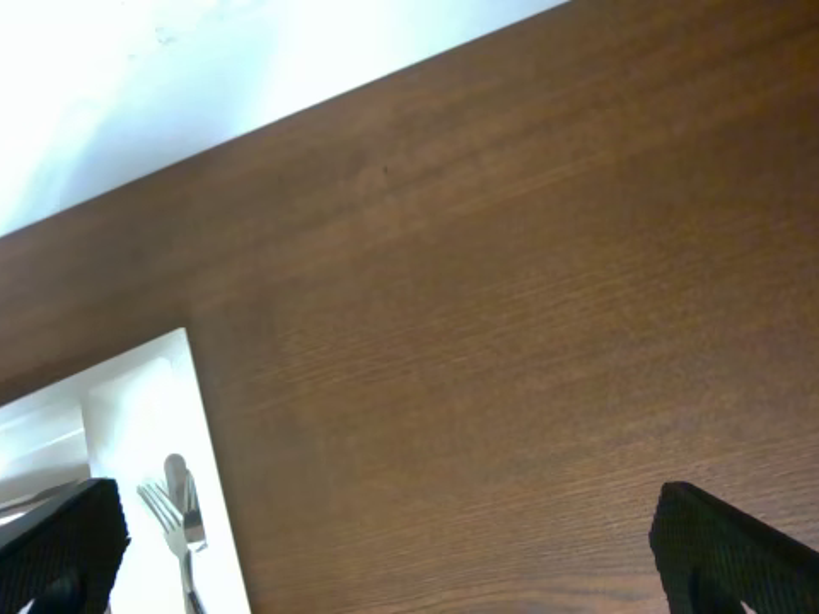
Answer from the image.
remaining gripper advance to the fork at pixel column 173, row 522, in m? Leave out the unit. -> 0.229
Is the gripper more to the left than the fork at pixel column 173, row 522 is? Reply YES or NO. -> NO
